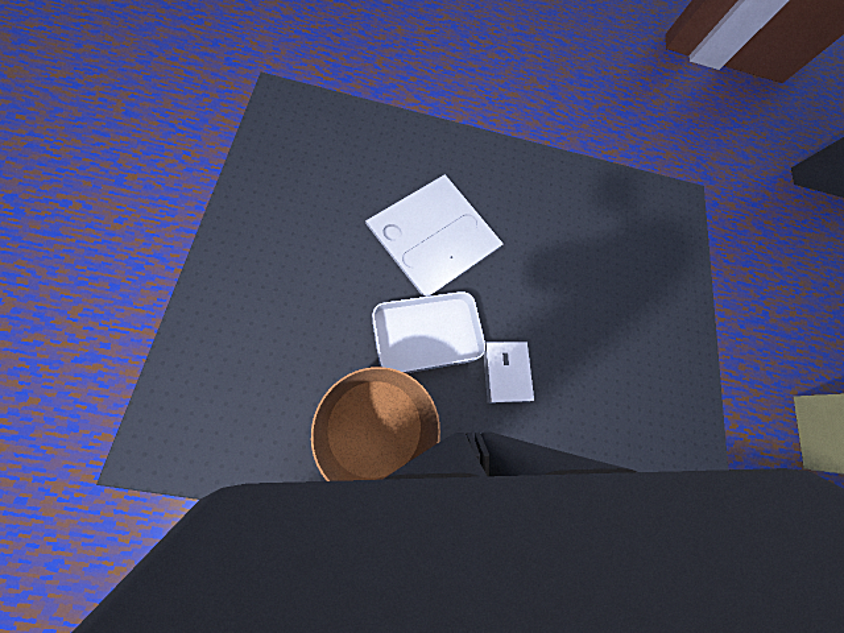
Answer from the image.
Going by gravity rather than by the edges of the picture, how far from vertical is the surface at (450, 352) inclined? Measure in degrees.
90
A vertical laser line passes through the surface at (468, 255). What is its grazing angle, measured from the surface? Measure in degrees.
90
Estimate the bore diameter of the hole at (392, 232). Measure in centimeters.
3
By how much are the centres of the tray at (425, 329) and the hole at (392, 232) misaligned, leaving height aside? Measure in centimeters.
16
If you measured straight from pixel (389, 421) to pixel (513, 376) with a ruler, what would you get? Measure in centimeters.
18
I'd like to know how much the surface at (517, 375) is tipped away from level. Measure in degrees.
0
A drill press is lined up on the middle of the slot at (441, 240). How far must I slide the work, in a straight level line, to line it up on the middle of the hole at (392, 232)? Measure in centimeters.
7
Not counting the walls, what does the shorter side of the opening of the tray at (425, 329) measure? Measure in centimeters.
9
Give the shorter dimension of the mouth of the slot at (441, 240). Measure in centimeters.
3
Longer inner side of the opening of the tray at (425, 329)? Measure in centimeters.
14
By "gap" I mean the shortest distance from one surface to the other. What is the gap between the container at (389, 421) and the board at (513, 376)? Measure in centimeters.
9
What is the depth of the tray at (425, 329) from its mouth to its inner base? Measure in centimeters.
3
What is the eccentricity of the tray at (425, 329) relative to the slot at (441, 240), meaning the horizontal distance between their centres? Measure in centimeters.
15
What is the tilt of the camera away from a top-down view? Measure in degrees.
18
